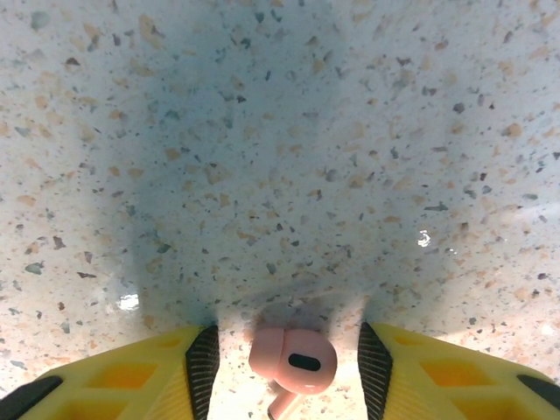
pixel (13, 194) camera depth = 0.074 metres
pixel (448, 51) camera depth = 0.067 metres
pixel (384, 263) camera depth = 0.085 metres
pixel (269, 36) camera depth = 0.065 metres
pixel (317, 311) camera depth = 0.090 metres
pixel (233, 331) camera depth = 0.091 metres
